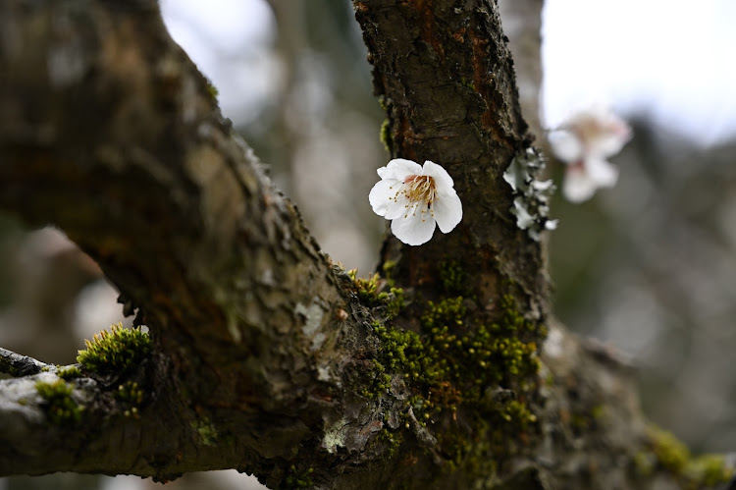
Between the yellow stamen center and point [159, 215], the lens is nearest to point [159, 215].
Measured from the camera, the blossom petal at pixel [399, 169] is 18.6 cm away.
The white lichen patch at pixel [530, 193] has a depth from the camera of 19.7 cm.
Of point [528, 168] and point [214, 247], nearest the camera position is point [214, 247].
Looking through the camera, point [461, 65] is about 17.3 cm away.
